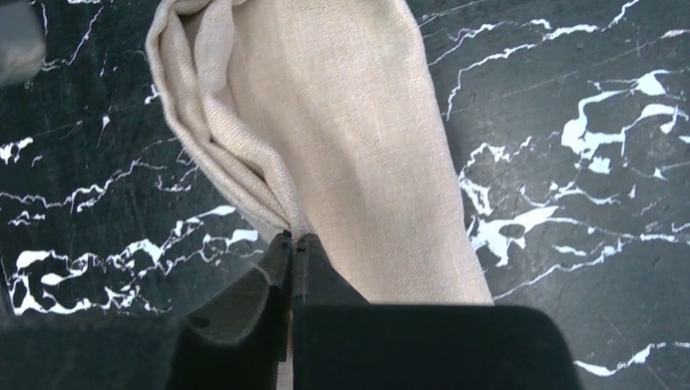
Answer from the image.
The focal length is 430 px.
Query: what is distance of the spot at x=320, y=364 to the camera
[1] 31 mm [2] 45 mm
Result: 1
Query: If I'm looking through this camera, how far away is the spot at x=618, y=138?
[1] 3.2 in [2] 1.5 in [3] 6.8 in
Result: 3
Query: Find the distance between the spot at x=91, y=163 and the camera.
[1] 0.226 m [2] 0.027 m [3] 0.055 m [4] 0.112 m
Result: 1
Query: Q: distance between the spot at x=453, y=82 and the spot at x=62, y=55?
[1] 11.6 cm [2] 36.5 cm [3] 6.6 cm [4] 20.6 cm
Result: 4
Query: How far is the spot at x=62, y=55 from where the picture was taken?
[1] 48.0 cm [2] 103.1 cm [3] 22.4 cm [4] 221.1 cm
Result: 3
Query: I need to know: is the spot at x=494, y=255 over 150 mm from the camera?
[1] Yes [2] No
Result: 1
